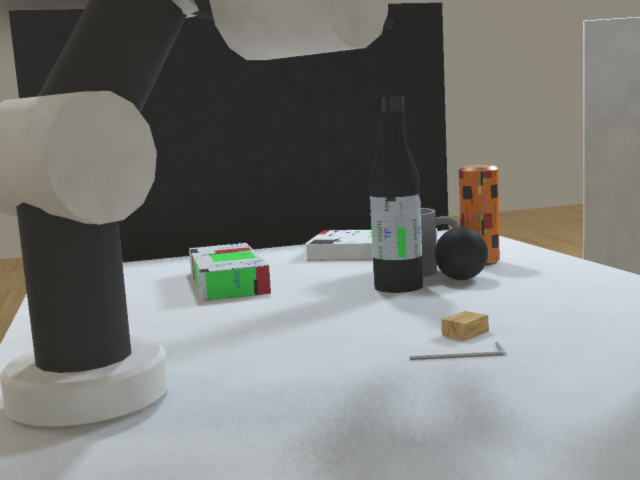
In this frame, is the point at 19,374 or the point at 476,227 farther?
the point at 476,227

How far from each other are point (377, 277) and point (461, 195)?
198mm

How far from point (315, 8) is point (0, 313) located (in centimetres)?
336.5

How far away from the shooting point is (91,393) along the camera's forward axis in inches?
21.38

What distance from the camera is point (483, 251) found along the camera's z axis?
923 millimetres

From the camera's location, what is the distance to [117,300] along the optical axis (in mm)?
579

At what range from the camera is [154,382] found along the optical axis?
1.905 ft

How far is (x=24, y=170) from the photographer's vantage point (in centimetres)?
52.4

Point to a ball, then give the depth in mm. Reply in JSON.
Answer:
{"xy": [461, 253], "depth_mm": 914}

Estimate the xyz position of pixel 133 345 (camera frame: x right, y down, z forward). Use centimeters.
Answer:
(-15.5, 8.7, 62.4)

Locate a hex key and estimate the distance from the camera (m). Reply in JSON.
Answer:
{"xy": [461, 354], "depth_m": 0.655}

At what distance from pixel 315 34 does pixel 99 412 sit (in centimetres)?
31.7

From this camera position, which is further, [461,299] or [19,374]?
[461,299]

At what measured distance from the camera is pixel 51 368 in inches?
22.32

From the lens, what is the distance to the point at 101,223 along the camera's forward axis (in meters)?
0.544

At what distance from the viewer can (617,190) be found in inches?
65.74

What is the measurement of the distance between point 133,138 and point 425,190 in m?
0.956

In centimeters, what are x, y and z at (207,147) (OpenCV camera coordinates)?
(-19.9, -16.4, 133.4)

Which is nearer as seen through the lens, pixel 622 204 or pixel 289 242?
pixel 289 242
